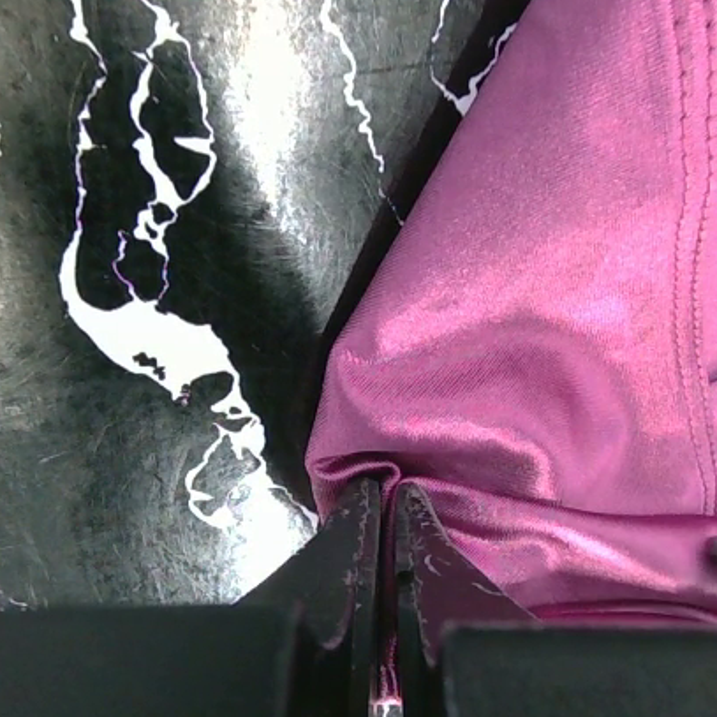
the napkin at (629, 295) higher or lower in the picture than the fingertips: Higher.
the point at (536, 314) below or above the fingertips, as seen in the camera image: Above.
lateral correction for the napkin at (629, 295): Right.
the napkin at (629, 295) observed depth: 5.8 in.
